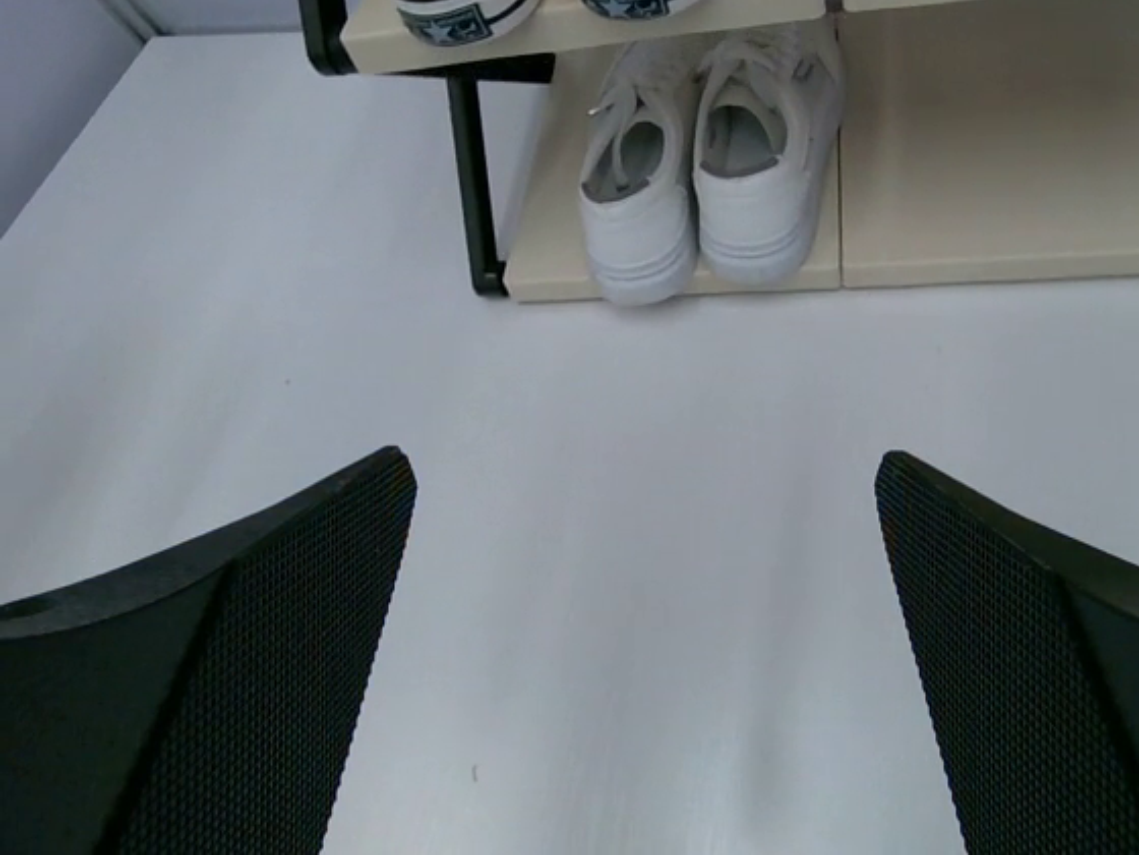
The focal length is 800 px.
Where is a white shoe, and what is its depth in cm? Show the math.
Pixel: (635, 188)
Endpoints: (585, 168), (688, 172)
Span in pixels = sqrt((688 - 585)^2 + (172 - 168)^2) = 103 px
Physical span: about 6.2 cm
Depth = focal length * physical span / span in pixels = 800 * 6.2 / 103 = 48.2 cm
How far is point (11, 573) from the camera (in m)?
0.56
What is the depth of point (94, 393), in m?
0.62
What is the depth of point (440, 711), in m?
0.44
